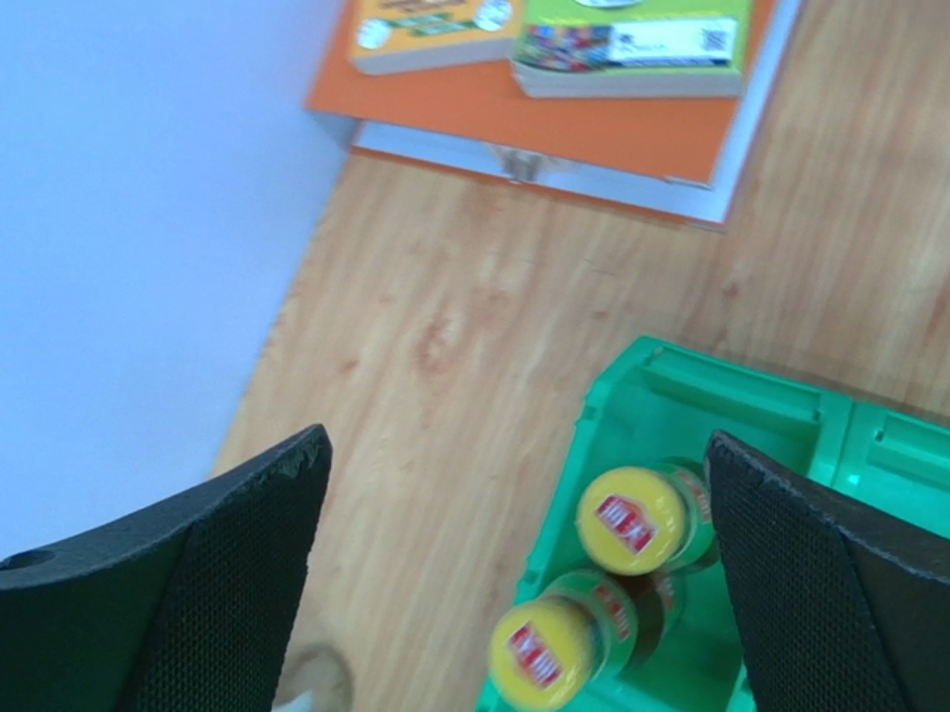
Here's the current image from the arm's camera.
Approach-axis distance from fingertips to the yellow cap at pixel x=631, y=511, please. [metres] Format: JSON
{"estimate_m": 0.012}
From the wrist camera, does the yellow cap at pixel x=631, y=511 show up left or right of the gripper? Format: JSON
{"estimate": "right"}
